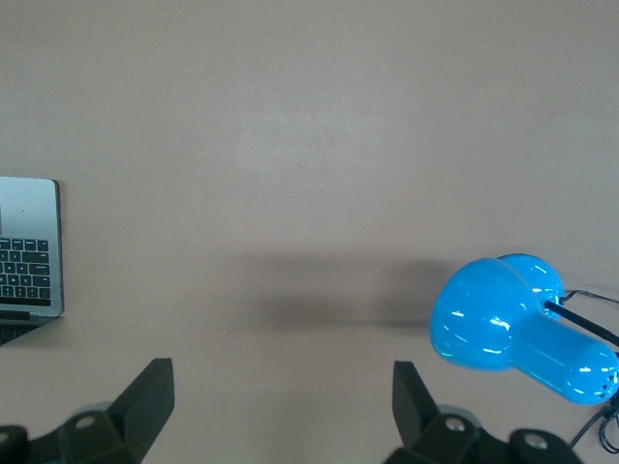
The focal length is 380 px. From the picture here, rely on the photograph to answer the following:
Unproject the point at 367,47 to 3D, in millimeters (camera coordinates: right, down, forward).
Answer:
(78, -265, 530)

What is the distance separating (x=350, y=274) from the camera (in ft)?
1.874

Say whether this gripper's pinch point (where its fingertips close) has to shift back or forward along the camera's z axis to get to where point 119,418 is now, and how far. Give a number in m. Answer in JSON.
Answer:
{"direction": "back", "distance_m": 0.051}

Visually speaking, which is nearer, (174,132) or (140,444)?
(140,444)

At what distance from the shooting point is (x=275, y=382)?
59.3 centimetres

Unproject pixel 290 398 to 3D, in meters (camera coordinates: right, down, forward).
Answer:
(-0.034, 0.265, 0.597)

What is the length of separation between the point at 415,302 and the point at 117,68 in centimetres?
56.1

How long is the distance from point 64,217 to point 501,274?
0.597 m

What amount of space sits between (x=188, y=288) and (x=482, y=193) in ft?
1.533

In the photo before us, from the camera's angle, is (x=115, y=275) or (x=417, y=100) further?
(x=115, y=275)

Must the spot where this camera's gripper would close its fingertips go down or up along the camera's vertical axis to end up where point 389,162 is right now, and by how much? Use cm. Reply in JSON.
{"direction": "up", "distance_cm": 16.4}

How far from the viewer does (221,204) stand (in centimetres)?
55.9

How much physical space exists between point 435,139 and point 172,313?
0.478m

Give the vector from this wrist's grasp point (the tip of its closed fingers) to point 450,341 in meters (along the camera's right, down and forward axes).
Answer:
(0.140, 0.042, 0.185)

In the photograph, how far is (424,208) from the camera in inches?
21.96

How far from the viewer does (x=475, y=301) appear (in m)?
0.338

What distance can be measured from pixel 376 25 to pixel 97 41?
40.0cm

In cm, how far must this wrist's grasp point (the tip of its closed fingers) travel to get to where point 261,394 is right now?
48.1

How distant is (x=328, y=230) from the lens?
563mm

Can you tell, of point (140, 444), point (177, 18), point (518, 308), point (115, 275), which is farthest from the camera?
point (115, 275)

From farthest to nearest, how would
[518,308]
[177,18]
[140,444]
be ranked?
[177,18]
[518,308]
[140,444]

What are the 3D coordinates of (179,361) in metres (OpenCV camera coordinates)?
(-0.210, 0.202, 0.591)

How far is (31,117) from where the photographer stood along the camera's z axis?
54.5 centimetres

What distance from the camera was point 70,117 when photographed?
0.545 meters

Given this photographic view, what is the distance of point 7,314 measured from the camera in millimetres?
574

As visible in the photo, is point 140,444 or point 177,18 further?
point 177,18

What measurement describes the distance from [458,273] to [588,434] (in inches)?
19.08
